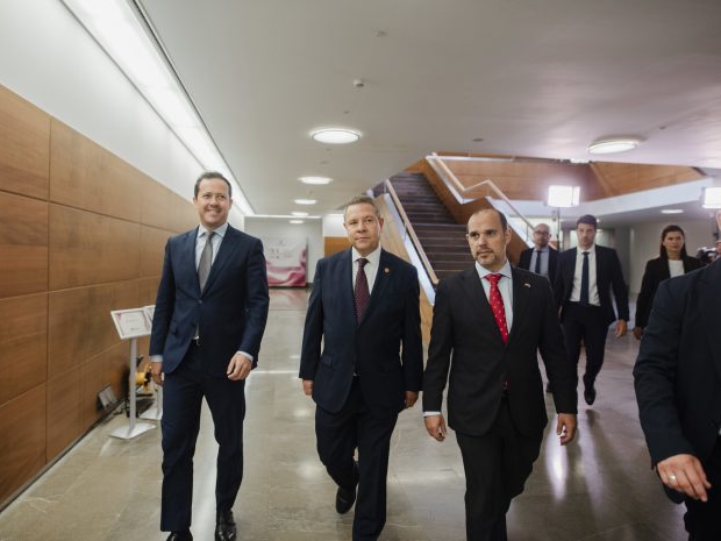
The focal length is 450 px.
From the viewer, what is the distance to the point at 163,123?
6232 millimetres

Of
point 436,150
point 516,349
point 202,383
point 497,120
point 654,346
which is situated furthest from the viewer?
point 436,150

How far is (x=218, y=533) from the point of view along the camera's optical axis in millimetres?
2303

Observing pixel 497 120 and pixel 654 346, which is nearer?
pixel 654 346

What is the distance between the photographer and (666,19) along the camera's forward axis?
324cm

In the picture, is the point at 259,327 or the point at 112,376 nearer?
the point at 259,327

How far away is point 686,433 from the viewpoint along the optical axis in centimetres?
143

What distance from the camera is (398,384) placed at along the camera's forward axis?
7.27 ft

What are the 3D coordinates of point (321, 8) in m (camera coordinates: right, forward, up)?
(-0.28, 3.20, 1.85)

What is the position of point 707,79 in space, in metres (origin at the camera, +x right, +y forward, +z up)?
(3.27, 4.31, 1.80)

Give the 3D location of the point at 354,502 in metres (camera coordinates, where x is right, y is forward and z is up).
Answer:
(-0.04, 2.68, -1.37)

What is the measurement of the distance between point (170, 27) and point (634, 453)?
16.0ft

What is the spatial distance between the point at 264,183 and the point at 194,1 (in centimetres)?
815

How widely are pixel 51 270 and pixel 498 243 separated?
9.89ft

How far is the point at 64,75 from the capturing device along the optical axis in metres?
3.38

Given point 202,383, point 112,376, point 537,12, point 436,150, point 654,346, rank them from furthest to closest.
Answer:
point 436,150 > point 112,376 > point 537,12 > point 202,383 > point 654,346

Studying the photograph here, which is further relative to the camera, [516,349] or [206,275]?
[206,275]

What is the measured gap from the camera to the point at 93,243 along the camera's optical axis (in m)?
3.86

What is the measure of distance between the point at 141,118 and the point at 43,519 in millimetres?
4175

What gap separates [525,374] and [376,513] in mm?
954

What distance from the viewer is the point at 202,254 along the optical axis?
2374 mm

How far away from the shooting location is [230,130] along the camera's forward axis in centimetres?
639

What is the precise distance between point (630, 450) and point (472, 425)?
98.0 inches
